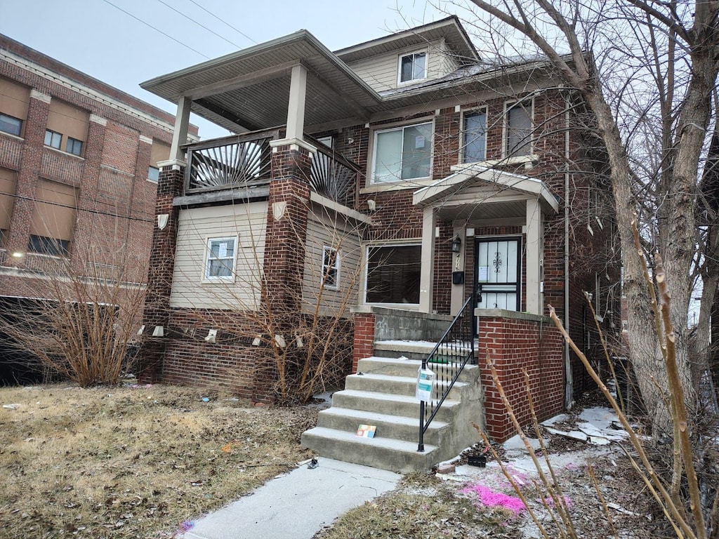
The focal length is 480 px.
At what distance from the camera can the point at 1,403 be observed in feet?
27.2

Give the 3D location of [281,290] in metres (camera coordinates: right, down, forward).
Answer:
(-1.47, 0.39, 9.16)

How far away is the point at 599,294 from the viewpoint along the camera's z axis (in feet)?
41.3

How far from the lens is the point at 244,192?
10.2 m

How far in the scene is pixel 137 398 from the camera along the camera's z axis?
8781 mm

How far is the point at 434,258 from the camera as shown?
33.9 ft

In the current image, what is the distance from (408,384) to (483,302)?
4.57 meters

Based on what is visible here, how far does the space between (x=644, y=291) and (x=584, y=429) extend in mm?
2724

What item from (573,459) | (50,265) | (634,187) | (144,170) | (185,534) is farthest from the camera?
(144,170)

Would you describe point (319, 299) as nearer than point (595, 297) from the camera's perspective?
Yes

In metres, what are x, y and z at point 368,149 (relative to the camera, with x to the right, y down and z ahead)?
(0.22, -3.01, 12.09)

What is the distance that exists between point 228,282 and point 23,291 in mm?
14965

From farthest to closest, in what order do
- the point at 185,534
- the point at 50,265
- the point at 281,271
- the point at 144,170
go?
the point at 144,170 > the point at 50,265 > the point at 281,271 > the point at 185,534

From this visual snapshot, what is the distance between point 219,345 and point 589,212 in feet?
25.6

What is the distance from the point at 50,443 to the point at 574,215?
9.02 meters

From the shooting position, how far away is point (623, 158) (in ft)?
20.6

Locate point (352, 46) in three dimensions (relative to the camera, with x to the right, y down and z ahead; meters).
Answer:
(-0.21, -6.34, 13.71)

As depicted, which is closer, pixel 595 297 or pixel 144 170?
pixel 595 297

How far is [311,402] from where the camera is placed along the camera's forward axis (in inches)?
347

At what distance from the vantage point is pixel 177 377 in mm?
10672

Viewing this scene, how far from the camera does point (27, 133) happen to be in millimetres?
21266

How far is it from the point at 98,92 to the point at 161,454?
962 inches

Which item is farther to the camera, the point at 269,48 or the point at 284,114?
the point at 284,114
